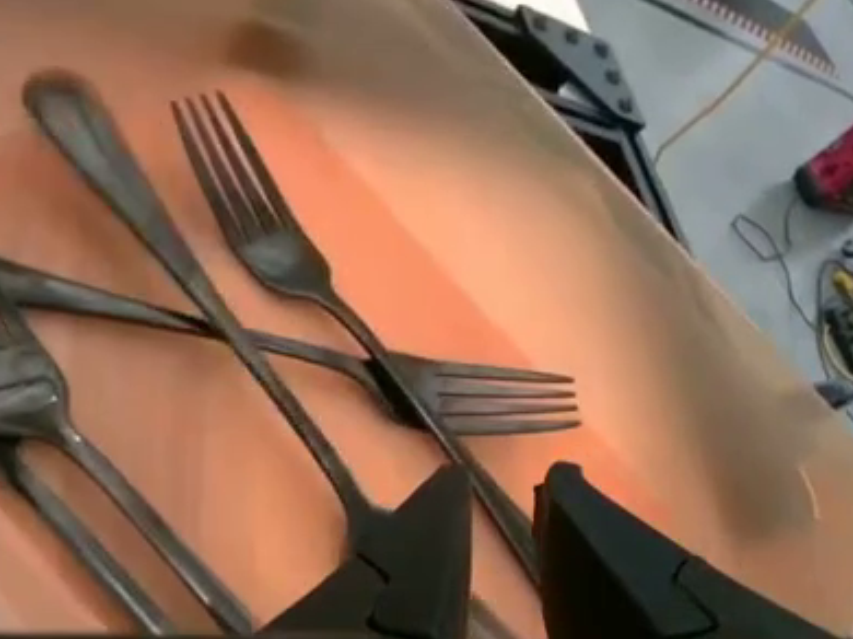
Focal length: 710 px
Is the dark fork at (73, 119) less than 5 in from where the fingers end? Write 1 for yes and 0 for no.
0
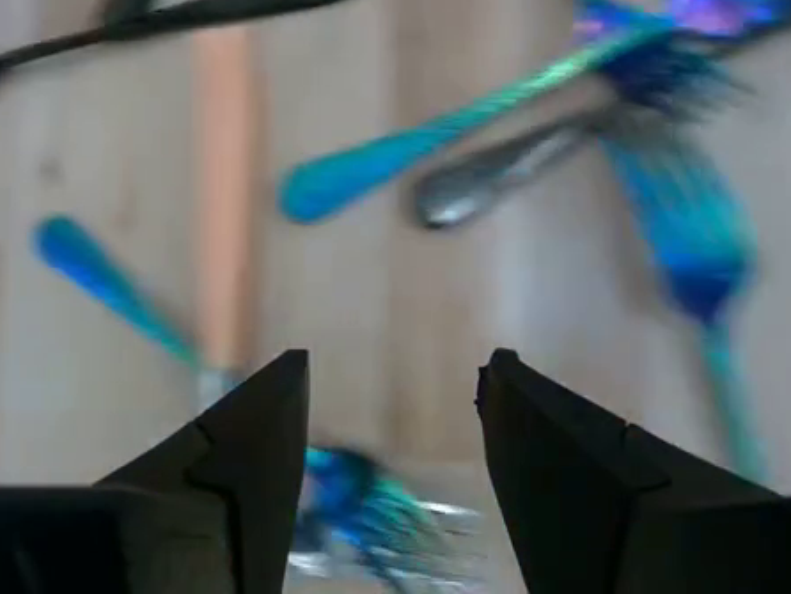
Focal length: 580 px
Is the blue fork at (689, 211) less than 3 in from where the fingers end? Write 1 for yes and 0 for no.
0
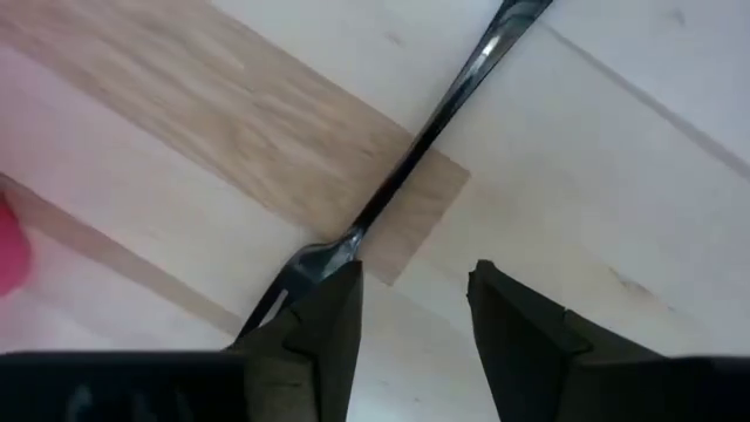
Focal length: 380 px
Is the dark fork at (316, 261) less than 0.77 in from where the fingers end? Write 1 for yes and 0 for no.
0
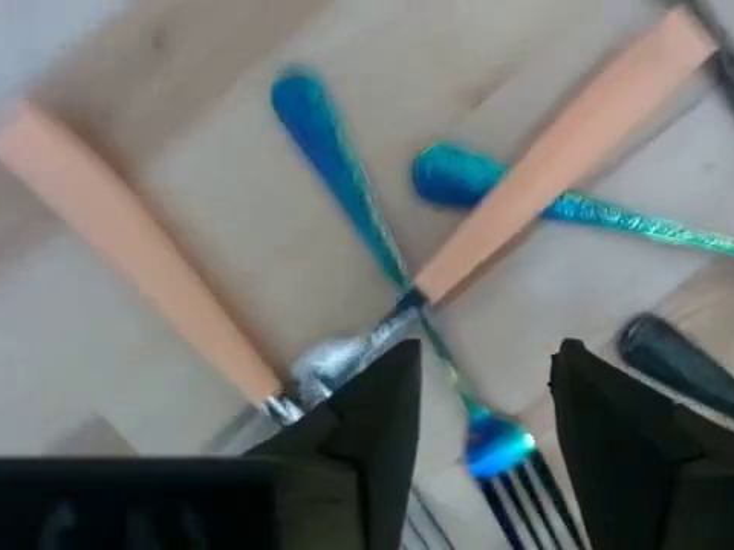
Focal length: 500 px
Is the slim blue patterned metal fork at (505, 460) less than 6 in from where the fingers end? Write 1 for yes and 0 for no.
1
